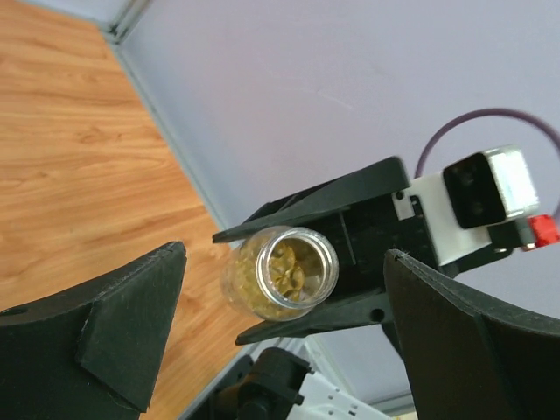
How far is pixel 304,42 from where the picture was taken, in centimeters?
62.9 cm
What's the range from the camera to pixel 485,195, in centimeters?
19.0 cm
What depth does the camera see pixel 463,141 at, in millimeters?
559 mm
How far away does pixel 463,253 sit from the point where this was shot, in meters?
0.217 m
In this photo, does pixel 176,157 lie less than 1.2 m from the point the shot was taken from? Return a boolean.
true
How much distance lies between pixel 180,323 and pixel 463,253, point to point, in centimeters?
42.1 cm
